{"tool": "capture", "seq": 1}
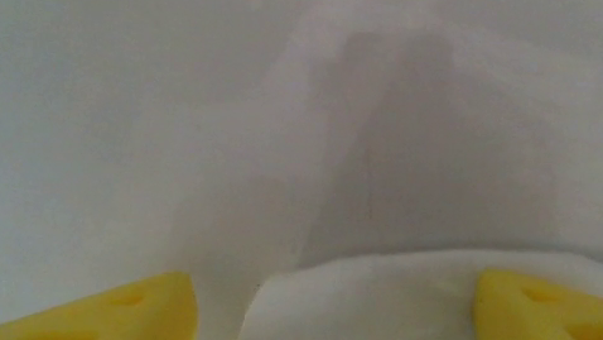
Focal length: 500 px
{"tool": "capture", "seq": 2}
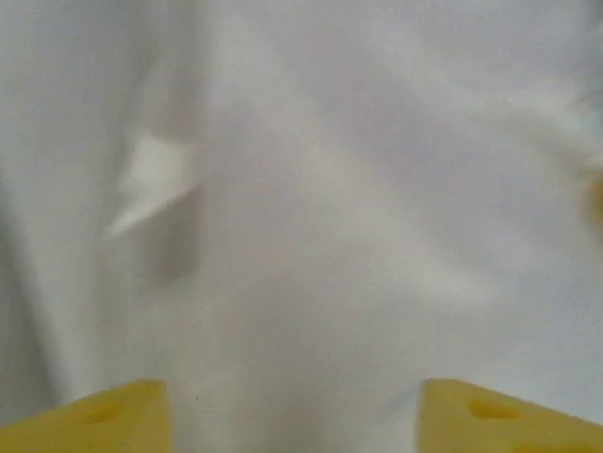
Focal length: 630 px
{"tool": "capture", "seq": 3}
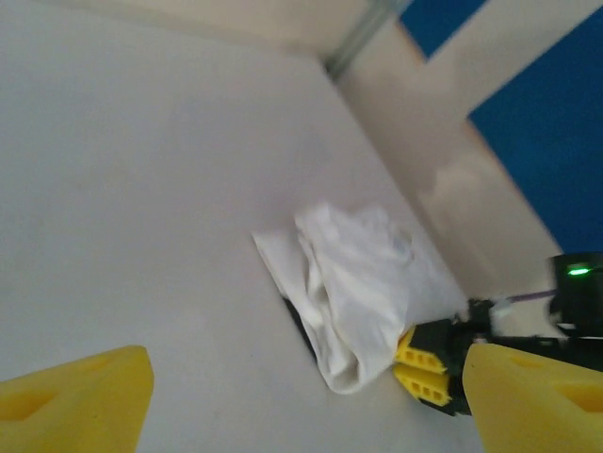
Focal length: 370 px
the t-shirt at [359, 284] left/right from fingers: Right: 5.3 cm.
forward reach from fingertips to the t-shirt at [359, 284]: 23.2 cm.
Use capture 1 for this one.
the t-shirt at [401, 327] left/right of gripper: Right.
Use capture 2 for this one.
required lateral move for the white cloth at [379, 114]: Right.
